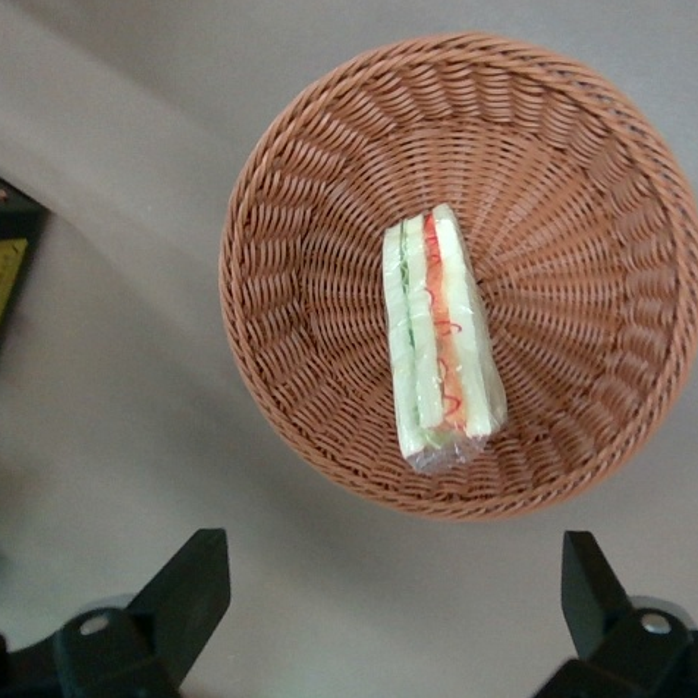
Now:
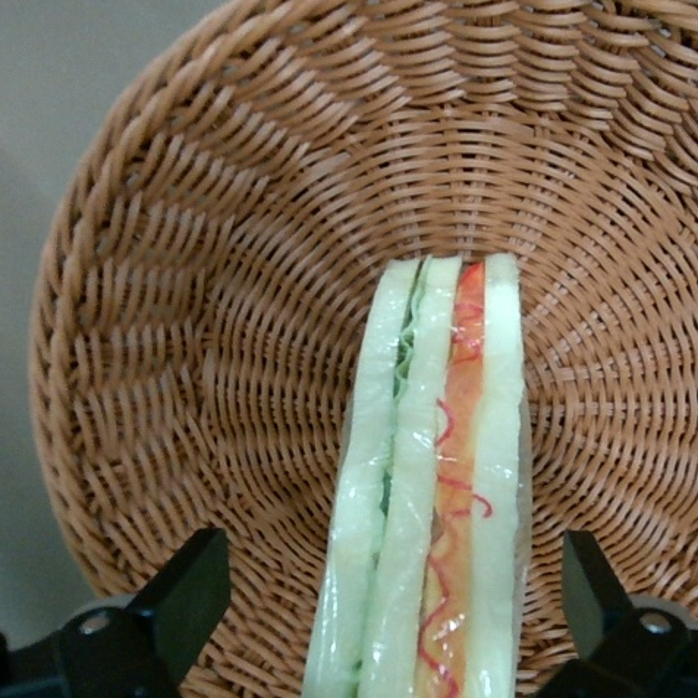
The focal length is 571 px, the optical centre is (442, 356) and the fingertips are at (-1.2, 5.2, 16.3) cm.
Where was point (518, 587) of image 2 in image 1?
[481, 355]
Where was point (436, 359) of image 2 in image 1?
[420, 269]
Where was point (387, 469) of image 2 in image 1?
[410, 327]
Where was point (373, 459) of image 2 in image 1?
[400, 324]
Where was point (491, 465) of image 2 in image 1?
[457, 308]
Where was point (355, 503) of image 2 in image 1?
[398, 345]
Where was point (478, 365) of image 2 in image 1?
[440, 264]
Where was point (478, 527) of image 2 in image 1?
[456, 336]
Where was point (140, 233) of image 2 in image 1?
[265, 227]
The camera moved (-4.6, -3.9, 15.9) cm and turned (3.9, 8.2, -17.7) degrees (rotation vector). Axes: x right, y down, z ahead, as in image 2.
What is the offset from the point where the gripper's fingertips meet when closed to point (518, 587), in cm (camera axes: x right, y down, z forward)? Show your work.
In image 1: (481, 355)
Lens distortion: small
With the camera's turn undone = (481, 355) rotated by (-3.9, -8.2, 17.7) degrees = (393, 393)
Disparity in y = 393 - 587 = -194 px
Pixels from centre = 393 - 356 = 37 px
Depth = (focal length * move down - pixels from centre * move ahead) / disparity = (571 * (-3.9) - 37 * 15.9) / (-194) = (-2226.9 - 588.3) / (-194) = -2815.2 / (-194) = 14.5 cm
Right of the camera = (x - centre x) * depth / focal length = (518 - 442) * 14.5 / 571 = 1.9 cm
Down from the camera = (y - centre y) * depth / focal length = (587 - 356) * 14.5 / 571 = 5.9 cm
From the fingertips = (right, down, depth) - fingertips = (1.9, 5.9, 14.5) - (-1.2, 5.2, 16.3) = (3.1, 0.7, -1.8) cm
Between the fingers? maybe
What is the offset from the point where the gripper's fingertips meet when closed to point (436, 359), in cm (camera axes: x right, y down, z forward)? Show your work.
In image 1: (420, 269)
Lens distortion: small
With the camera's turn undone = (420, 269) rotated by (-3.9, -8.2, 17.7) degrees = (361, 292)
Disparity in x = 361 - 436 = -75 px
Pixels from centre = 361 - 442 = -81 px
Depth = (focal length * move right - pixels from centre * move ahead) / disparity = (571 * (-4.6) - (-81) * 15.9) / (-75) = (-2626.6 - (-1287.9)) / (-75) = -1338.7 / (-75) = 17.8 cm
Right of the camera = (x - centre x) * depth / focal length = (436 - 442) * 17.8 / 571 = -0.2 cm
Down from the camera = (y - centre y) * depth / focal length = (359 - 356) * 17.8 / 571 = 0.1 cm
From the fingertips = (right, down, depth) - fingertips = (-0.2, 0.1, 17.8) - (-1.2, 5.2, 16.3) = (1.0, -5.1, 1.5) cm
Between the fingers? no
